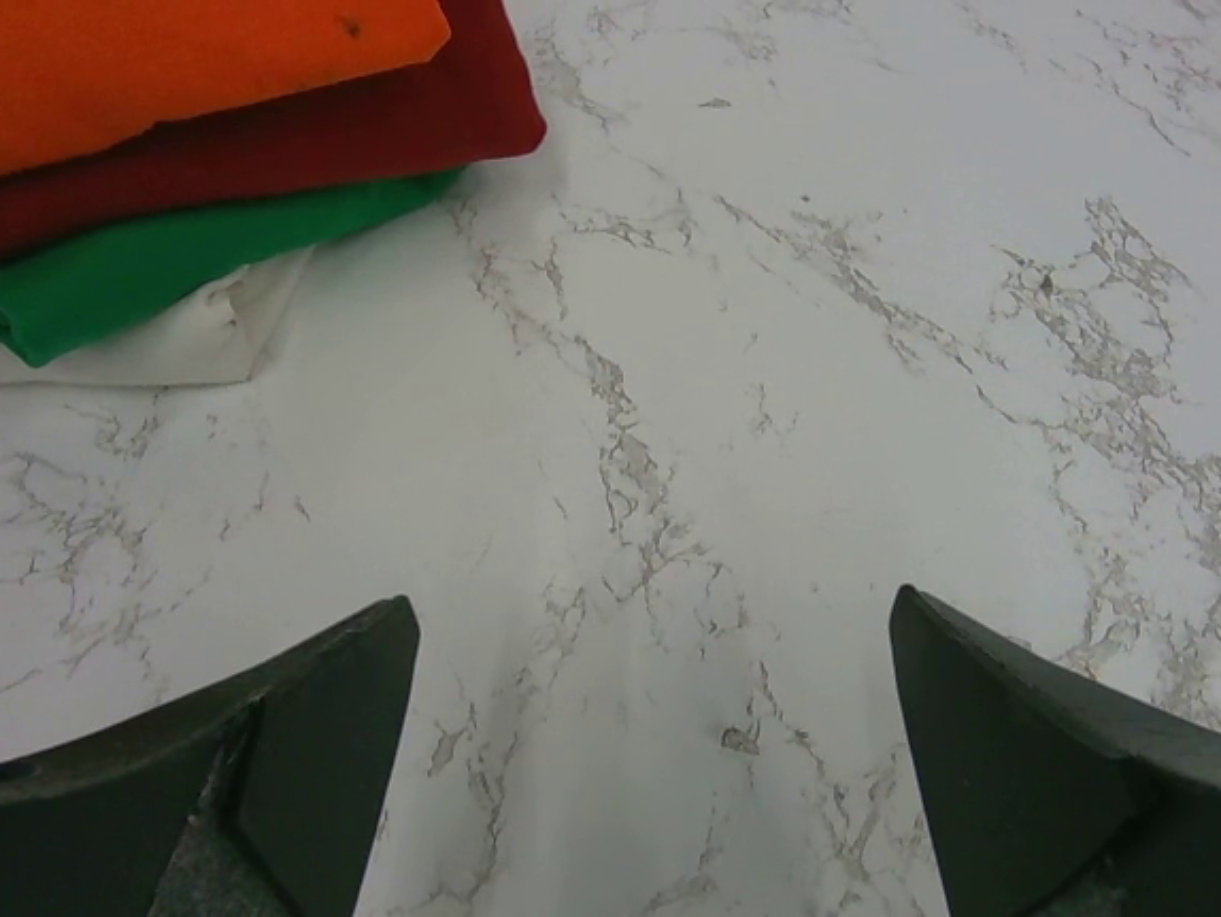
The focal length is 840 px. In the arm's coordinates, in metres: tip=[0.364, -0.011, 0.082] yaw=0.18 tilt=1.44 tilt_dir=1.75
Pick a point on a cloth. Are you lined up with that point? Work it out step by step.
Cloth: at (103, 281)
Going straight down, the gripper lands at: (651, 736)
Error right in the picture ≈ -0.143 m
Error up in the picture ≈ 0.101 m
Picture right, in the arm's axes = (cos(yaw), sin(yaw)) = (cos(0.18), sin(0.18)) = (0.984, 0.179)
Picture up, in the arm's axes = (-sin(yaw), cos(yaw)) = (-0.179, 0.984)
Move = error right × picture right + error up × picture up = -0.143 × (0.984, 0.179) + 0.101 × (-0.179, 0.984) = (-0.159, 0.074) m
Target = tip + move = (0.364, -0.011) + (-0.159, 0.074) = (0.205, 0.063) m
Length of the move = √((-0.159)² + 0.074²) = 0.175 m
Lined up (within 0.02 m)? 0.175 ≥ 0.02, so no
